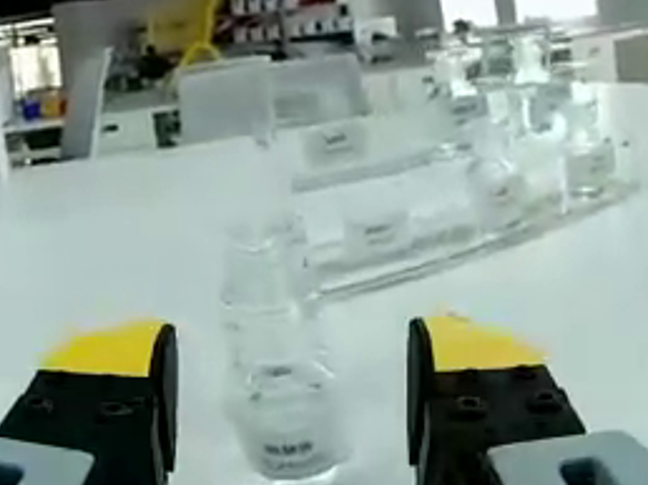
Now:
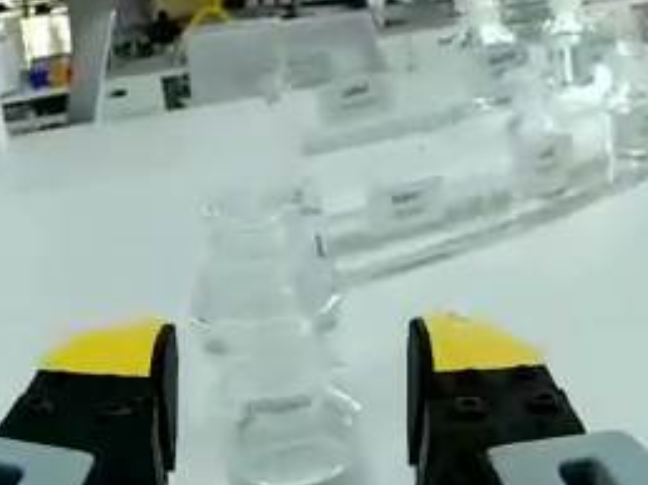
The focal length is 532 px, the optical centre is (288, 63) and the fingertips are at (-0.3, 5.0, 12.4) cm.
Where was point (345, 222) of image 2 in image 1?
[327, 250]
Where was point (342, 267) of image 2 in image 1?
[326, 286]
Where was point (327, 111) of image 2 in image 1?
[312, 154]
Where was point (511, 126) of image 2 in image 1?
[470, 169]
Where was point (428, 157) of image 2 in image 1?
[401, 192]
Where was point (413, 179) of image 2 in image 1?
[384, 214]
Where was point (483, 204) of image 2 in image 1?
[445, 236]
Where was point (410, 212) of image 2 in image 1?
[382, 241]
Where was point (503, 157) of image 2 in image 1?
[463, 195]
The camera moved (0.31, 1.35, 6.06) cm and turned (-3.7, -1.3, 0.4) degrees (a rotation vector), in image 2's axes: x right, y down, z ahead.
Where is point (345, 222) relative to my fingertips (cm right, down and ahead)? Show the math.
Same point in image 1: (327, 250)
Lens distortion: too large to triangulate
Depth ≈ 29.1 cm
Right of the camera ≈ 3.2 cm
Down from the camera ≈ 9.0 cm
From the fingertips = (right, down, depth) − fingertips = (3.2, 9.0, 29.1) − (-0.3, 5.0, 12.4) = (3.5, 4.0, 16.7) cm
Between the fingers? no
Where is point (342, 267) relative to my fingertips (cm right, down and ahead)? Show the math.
Same point in image 1: (326, 286)
Lens distortion: too large to triangulate
Depth ≈ 28.9 cm
Right of the camera ≈ 3.1 cm
Down from the camera ≈ 11.7 cm
From the fingertips = (right, down, depth) − fingertips = (3.1, 11.7, 28.9) − (-0.3, 5.0, 12.4) = (3.4, 6.7, 16.5) cm
Between the fingers? no
